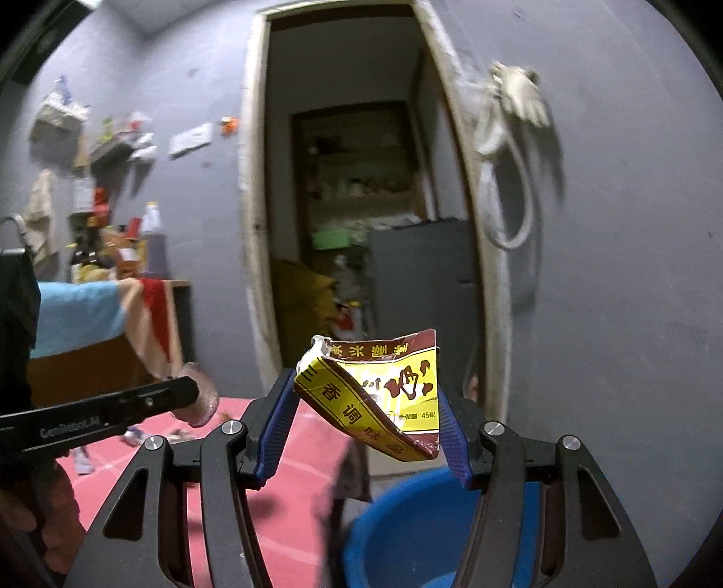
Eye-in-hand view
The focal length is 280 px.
* **spatial distance the peel seen at (204,396) to the blue bucket seen at (420,524):** 34.6 centimetres
* **the peel seen at (204,396) distance to camera:** 14.8 centimetres
* **the spot at (478,310) depth from viewpoint:** 86.9 centimetres
* **the spot at (245,464) observed depth:** 6.3 centimetres
* **the spot at (453,357)–the spot at (299,65) distance:** 203.6 centimetres
* **the spot at (478,310) / the spot at (410,173) distance:** 143.1 centimetres
* **the blue bucket seen at (420,524) distance from lens:** 29.3 centimetres
* **direct distance the spot at (245,464)–the spot at (206,121):** 106.5 centimetres
